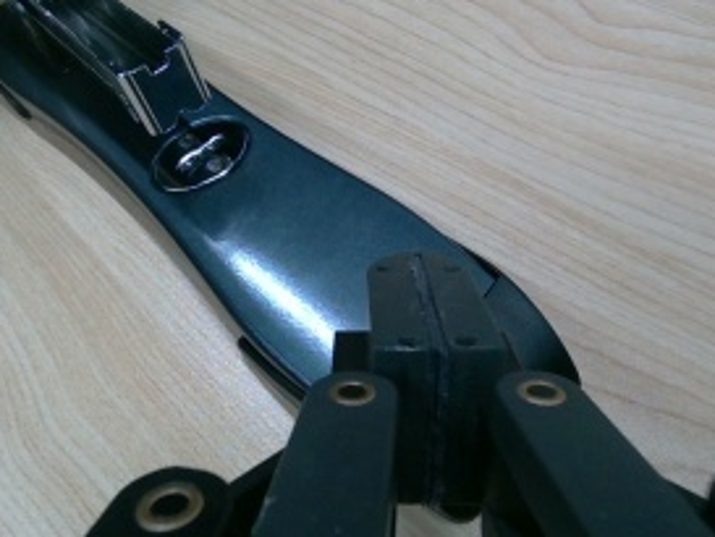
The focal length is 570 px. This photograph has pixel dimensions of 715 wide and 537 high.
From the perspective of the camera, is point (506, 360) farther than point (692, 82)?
No

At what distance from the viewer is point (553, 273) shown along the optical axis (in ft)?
0.441

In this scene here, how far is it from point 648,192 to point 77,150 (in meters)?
0.172

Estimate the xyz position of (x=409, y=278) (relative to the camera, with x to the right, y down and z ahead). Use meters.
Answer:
(0.008, 0.002, 0.090)

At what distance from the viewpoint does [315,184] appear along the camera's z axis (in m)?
0.143

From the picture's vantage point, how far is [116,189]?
0.173m

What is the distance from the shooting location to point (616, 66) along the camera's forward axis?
170mm

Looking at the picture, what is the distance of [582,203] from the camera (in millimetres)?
144

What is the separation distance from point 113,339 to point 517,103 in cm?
13.0

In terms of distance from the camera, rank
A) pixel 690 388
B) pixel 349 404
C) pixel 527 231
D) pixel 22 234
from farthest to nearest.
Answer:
pixel 22 234 → pixel 527 231 → pixel 690 388 → pixel 349 404

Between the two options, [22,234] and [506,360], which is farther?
[22,234]

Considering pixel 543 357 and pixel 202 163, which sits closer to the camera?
pixel 543 357

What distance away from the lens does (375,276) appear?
91mm

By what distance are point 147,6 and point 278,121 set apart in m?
0.099

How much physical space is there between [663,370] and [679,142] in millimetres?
68

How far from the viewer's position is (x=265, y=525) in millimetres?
50

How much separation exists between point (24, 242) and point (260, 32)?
10.8 centimetres

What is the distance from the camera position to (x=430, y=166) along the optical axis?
0.159 m

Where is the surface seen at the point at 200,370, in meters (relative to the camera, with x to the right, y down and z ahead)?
(-0.037, 0.024, 0.135)

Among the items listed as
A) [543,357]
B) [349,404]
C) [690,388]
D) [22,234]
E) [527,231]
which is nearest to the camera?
[349,404]

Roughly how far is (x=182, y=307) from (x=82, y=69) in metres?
0.083

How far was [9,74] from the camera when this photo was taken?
18.9cm

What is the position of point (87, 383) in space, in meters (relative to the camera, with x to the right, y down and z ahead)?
(-0.065, 0.028, 0.137)
